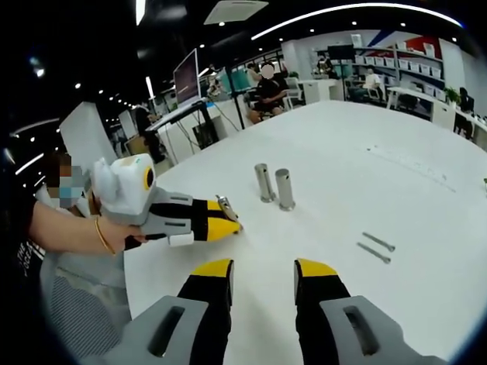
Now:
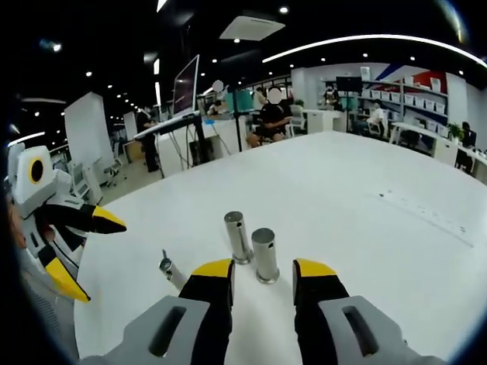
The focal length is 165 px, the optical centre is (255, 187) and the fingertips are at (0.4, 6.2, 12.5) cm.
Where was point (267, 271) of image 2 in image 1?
[287, 200]
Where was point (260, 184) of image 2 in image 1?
[270, 151]
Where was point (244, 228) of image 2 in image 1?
[268, 174]
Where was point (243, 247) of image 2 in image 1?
[268, 190]
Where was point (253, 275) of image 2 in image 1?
[277, 208]
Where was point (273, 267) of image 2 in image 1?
[290, 197]
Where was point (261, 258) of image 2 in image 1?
[281, 190]
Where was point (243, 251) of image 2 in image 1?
[268, 193]
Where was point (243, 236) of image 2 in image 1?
[268, 181]
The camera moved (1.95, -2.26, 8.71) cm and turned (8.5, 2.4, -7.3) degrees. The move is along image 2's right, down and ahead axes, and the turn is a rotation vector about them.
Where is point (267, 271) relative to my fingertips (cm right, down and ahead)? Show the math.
Match in image 1: (287, 200)
Lens distortion: too large to triangulate
Estimated depth ~ 14.3 cm
Right of the camera ~ 1.2 cm
Down from the camera ~ 8.0 cm
Offset = (right, down, depth) - fingertips = (1.2, 8.0, 14.3) - (0.4, 6.2, 12.5) = (0.8, 1.8, 1.8) cm
Between the fingers? no
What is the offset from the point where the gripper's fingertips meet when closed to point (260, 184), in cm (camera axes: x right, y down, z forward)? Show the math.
Match in image 1: (270, 151)
Lens distortion: small
With the camera's turn undone = (270, 151) rotated by (-8.5, -2.4, 7.3) degrees = (266, 178)
Disparity in x = 266 - 260 = 6 px, too small to triangulate
Estimated depth ~ 35.1 cm
Right of the camera ~ 1.3 cm
Down from the camera ~ -0.7 cm
Offset = (right, down, depth) - fingertips = (1.3, -0.7, 35.1) - (0.4, 6.2, 12.5) = (0.9, -6.9, 22.6) cm
Between the fingers? no
